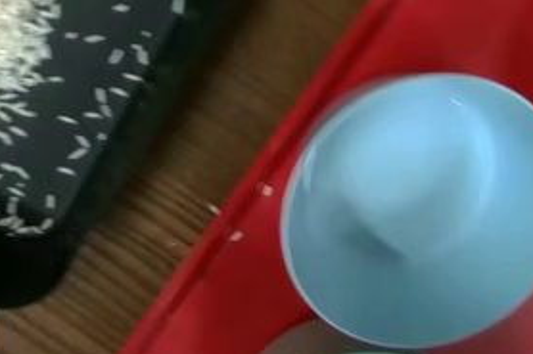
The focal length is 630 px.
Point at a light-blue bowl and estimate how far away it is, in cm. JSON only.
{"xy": [424, 209], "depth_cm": 29.7}
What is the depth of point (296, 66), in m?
0.273
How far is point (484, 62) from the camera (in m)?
0.284
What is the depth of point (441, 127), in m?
0.286
